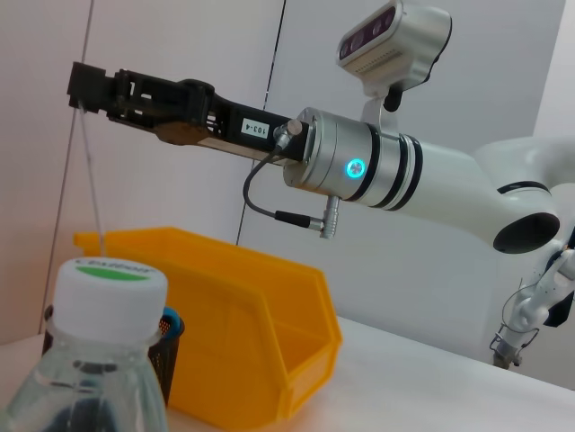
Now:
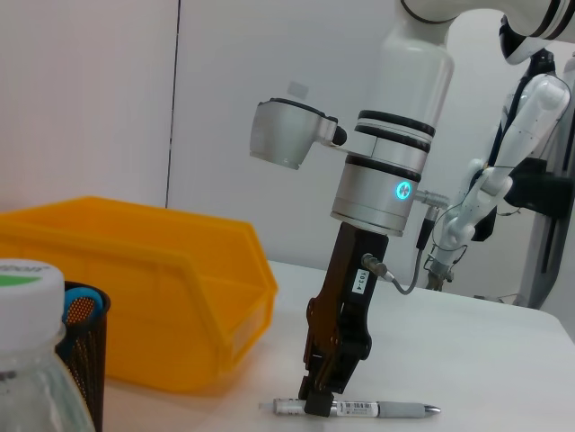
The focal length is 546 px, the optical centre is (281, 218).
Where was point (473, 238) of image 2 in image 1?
[545, 323]
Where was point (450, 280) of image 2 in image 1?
[517, 364]
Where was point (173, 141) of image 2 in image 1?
[251, 185]
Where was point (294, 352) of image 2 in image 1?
[351, 409]
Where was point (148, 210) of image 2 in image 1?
[224, 246]
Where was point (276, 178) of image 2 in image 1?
[347, 232]
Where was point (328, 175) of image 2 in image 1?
[401, 235]
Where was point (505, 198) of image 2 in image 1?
out of view
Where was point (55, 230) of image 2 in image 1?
[138, 253]
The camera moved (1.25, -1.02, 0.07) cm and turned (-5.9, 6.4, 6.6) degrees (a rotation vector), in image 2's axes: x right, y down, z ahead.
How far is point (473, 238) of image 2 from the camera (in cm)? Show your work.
Same point in image 1: (545, 323)
Lens distortion: small
With the camera's turn undone = (545, 323) rotated by (5.9, -6.4, -6.6) degrees = (477, 237)
Parallax in x = 477 - 473 = 4 px, too small to triangulate
Depth by eye ≈ 201.5 cm
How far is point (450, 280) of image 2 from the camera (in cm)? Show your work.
Same point in image 1: (517, 364)
Lens distortion: small
With the camera's turn undone = (517, 364) rotated by (5.9, -6.4, -6.6) degrees = (455, 278)
Parallax in x = 455 - 450 = 5 px, too small to triangulate
Depth by eye ≈ 199.2 cm
